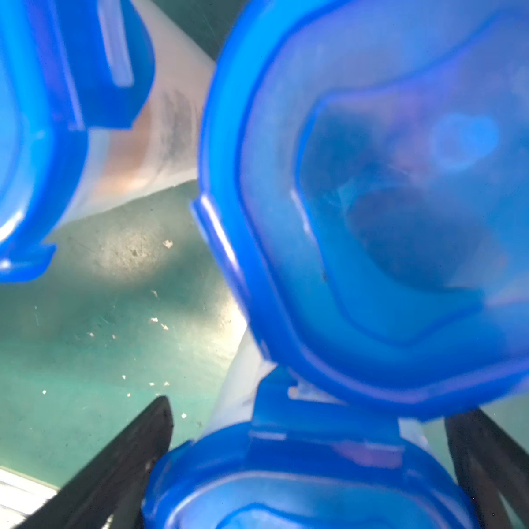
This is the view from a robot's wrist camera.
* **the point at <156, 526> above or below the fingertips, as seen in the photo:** below
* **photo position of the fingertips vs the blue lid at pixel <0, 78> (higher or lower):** lower
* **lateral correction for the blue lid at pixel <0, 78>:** 55 mm left
